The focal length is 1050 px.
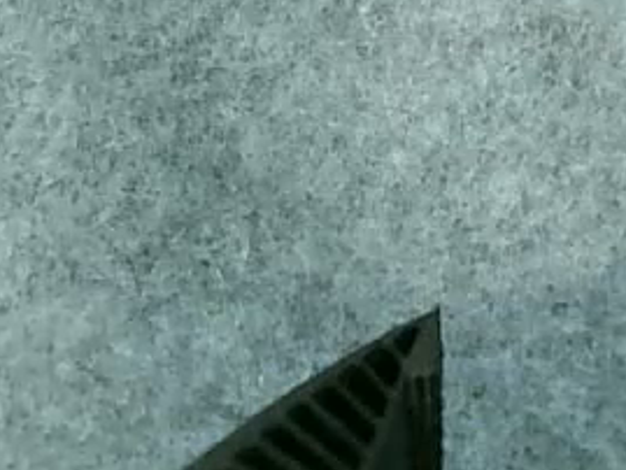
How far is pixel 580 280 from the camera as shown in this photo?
0.140 metres

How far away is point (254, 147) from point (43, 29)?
50 millimetres

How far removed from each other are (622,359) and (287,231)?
0.181ft

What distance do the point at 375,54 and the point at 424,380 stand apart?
59 millimetres

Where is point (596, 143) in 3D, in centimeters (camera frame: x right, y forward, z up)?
(3.9, 14.0, 1.3)

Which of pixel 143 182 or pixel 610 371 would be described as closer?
pixel 610 371

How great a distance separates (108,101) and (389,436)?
94 millimetres

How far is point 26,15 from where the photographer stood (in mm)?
195

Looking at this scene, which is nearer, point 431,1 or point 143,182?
point 431,1

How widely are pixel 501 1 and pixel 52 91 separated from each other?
0.083m

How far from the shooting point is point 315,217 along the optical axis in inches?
6.34

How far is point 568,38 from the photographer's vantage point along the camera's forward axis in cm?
14.4

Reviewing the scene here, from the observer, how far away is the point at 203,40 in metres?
0.175

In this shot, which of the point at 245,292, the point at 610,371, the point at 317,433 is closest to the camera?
the point at 317,433

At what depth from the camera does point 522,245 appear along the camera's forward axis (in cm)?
14.4

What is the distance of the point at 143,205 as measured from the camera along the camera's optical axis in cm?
17.8

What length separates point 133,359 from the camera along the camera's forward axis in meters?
0.175

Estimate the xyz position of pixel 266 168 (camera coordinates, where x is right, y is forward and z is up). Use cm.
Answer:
(-0.7, 16.7, 1.0)

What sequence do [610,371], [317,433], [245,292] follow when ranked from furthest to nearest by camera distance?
[245,292]
[610,371]
[317,433]

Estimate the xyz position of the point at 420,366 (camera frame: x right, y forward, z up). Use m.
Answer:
(0.012, 0.121, -0.015)

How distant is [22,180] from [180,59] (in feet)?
0.120

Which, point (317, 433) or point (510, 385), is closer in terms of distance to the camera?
point (317, 433)

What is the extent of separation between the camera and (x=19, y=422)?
0.610 ft
